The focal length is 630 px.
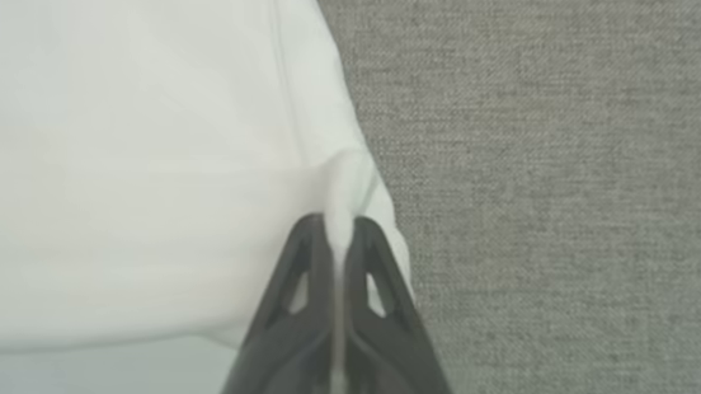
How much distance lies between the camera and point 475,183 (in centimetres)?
13.8

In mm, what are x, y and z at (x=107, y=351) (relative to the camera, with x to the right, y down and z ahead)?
(-51, 33, 130)

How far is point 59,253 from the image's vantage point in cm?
12.5

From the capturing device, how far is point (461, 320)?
0.446 ft

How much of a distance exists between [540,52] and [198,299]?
9.2 centimetres

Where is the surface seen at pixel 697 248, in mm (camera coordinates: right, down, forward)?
(74, 11, 139)

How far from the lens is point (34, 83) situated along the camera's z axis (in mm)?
130

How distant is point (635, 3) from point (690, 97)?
0.024 metres

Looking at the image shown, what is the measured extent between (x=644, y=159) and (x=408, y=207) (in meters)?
0.053

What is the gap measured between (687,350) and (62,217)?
5.26 inches

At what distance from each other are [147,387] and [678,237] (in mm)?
118

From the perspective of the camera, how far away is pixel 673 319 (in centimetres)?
13.7

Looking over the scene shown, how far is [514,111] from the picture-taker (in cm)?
14.0

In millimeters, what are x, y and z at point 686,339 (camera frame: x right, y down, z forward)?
(71, 30, 137)

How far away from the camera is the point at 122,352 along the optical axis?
0.428 feet

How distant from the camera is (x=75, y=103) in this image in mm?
129

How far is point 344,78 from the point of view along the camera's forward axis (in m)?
0.140

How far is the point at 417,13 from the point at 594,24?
0.040m
